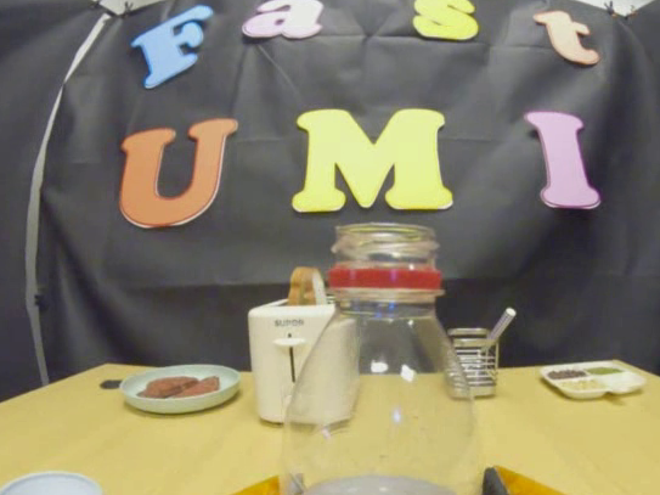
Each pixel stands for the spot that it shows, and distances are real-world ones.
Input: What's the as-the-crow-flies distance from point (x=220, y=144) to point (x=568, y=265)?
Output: approximately 86.1 centimetres
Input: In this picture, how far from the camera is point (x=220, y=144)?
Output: approximately 92.2 centimetres
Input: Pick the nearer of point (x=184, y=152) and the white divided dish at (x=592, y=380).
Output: the white divided dish at (x=592, y=380)
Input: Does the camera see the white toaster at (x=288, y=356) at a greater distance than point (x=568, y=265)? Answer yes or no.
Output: no
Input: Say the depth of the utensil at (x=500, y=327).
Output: approximately 48.9 centimetres
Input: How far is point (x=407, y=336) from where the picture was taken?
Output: approximately 9.9 centimetres
